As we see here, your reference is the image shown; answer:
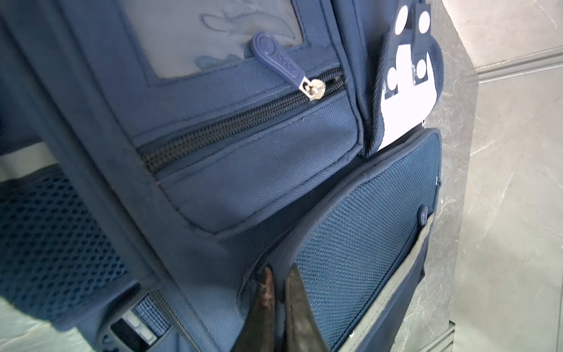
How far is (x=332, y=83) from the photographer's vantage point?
13.3 cm

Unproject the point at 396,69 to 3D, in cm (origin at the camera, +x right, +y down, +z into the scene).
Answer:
(9.2, -7.3, 15.7)

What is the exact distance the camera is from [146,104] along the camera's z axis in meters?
0.08

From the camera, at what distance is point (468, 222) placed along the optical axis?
610mm

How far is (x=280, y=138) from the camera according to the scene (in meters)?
0.11

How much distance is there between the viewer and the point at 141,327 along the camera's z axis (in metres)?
0.11

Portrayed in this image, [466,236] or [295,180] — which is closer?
[295,180]

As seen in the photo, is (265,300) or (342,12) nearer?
(265,300)

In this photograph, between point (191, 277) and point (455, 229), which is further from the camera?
point (455, 229)

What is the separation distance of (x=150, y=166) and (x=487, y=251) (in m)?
0.84

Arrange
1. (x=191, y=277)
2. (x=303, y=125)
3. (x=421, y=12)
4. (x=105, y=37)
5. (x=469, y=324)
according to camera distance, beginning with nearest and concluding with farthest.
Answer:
(x=105, y=37) → (x=191, y=277) → (x=303, y=125) → (x=421, y=12) → (x=469, y=324)

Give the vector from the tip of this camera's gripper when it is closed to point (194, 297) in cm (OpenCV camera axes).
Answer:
(-4.1, 0.7, 0.1)

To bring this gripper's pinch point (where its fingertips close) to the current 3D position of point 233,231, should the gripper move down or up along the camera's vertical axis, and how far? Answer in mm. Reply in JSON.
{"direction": "up", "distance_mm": 20}

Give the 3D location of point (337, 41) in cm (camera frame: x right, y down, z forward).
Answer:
(3.9, -8.2, 13.6)

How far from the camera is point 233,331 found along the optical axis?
10.2 centimetres

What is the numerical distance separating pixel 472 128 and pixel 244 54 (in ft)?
2.57

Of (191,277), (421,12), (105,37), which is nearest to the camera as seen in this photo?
(105,37)

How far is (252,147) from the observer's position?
101mm

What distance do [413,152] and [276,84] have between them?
137 millimetres

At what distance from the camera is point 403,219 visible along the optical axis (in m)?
0.18

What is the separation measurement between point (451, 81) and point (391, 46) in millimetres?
486

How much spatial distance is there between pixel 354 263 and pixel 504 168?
74.6cm

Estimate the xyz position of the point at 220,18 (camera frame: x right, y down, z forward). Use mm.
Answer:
(-30, -69, 98)

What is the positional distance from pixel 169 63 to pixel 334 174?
0.11m

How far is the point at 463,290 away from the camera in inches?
23.21

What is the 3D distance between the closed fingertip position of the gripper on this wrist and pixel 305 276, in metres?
0.02

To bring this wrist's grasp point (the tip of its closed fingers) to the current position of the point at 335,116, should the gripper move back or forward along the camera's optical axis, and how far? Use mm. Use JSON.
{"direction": "forward", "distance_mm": 36}
